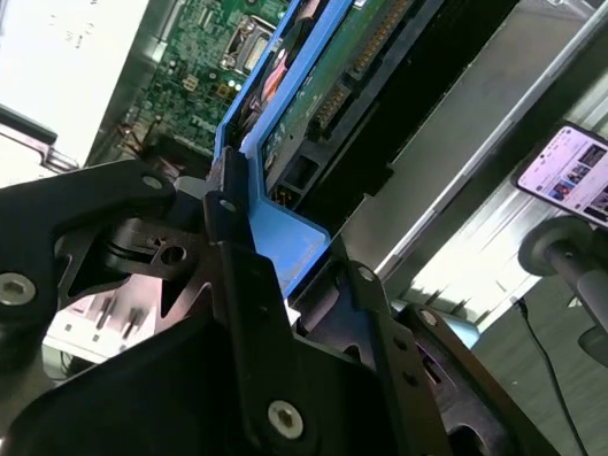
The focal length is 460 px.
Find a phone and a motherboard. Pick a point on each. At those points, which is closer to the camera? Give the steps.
Phone: at (567, 172), depth ≈ 47.3 cm
Motherboard: at (230, 15), depth ≈ 40.0 cm
Depths: 40.0 < 47.3
Answer: motherboard
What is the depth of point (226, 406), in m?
0.069
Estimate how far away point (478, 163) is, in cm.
30.6
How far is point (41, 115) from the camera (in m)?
0.307
